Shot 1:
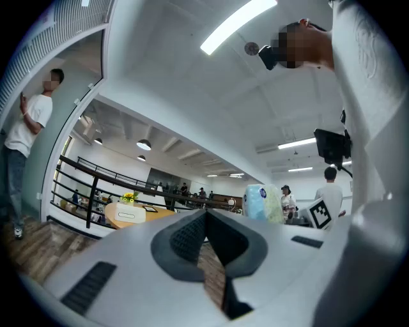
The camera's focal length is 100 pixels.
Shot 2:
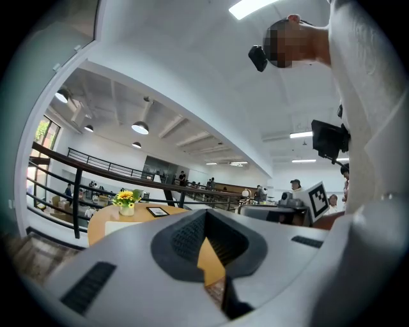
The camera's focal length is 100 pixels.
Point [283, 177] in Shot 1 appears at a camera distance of four hundred sixty-eight centimetres.
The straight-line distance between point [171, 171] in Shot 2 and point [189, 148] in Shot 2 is one hundred ninety-three centimetres.
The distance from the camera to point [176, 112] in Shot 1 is one hundred eighty-two centimetres.
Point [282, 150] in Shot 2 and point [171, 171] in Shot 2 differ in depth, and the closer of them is point [282, 150] in Shot 2.
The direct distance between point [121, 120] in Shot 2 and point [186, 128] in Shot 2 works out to three hundred seventy centimetres.
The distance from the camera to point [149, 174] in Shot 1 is five hundred sixty-five centimetres.
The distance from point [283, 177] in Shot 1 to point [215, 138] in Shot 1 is five hundred fifteen centimetres.
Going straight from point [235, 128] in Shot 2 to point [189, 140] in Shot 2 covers three hundred fifty-three centimetres.
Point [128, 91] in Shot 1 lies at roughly one hundred twenty-three centimetres from the camera.
